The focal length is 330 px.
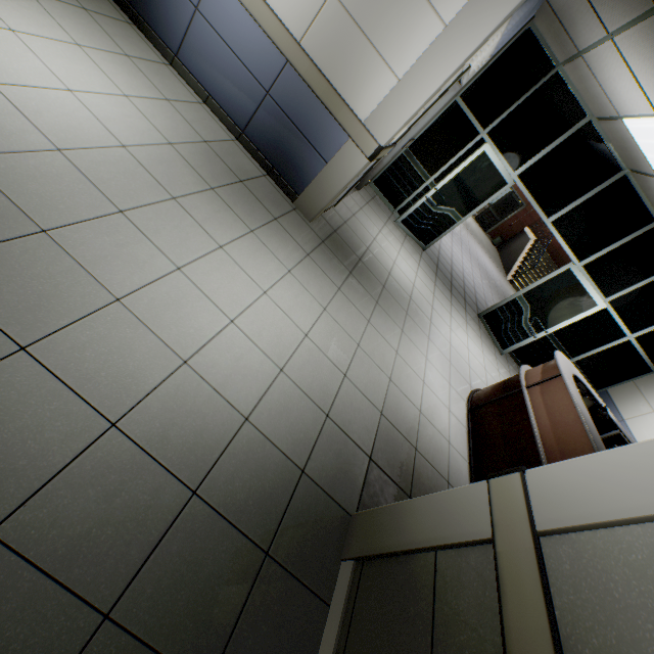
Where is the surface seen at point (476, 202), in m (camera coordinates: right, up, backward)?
(2.85, 2.36, -6.21)

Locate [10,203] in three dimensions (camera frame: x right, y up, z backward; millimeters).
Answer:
(-1642, 639, -1697)

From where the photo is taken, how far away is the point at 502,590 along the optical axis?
1.23 meters

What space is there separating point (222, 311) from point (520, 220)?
19558mm

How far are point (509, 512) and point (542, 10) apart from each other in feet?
20.3

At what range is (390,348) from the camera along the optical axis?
3744 mm

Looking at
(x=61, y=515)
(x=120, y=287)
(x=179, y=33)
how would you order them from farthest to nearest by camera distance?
(x=179, y=33) > (x=120, y=287) > (x=61, y=515)

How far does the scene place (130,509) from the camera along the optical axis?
1.40 meters

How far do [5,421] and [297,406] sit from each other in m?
1.51

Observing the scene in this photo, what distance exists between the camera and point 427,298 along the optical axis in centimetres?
556

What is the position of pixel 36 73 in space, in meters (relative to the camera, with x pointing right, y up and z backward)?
(-2.00, 1.75, -2.25)

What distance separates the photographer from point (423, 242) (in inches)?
271

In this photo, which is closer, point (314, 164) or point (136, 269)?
point (136, 269)

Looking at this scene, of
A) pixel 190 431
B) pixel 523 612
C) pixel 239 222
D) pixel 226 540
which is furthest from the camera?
pixel 239 222

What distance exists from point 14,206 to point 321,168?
273 centimetres

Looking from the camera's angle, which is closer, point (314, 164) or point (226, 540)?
point (226, 540)

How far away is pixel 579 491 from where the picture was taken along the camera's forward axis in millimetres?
1319

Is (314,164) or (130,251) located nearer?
(130,251)

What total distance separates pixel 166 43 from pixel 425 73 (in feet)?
9.10

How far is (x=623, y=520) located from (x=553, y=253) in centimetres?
2056

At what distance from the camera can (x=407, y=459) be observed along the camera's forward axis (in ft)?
9.53

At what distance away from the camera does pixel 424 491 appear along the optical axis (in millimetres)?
2846

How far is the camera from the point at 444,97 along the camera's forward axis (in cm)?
488
